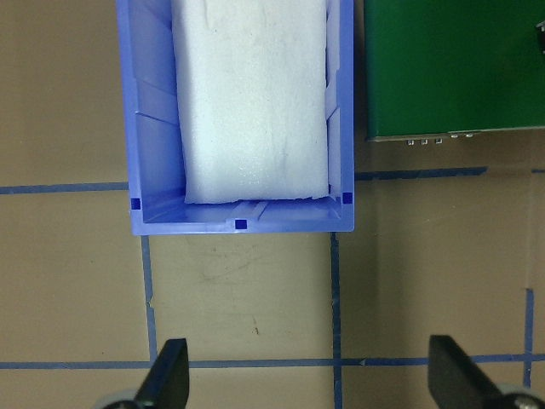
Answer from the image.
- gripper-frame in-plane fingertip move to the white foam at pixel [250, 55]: Left: 41 mm, then up: 191 mm
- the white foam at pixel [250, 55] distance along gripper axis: 300 mm
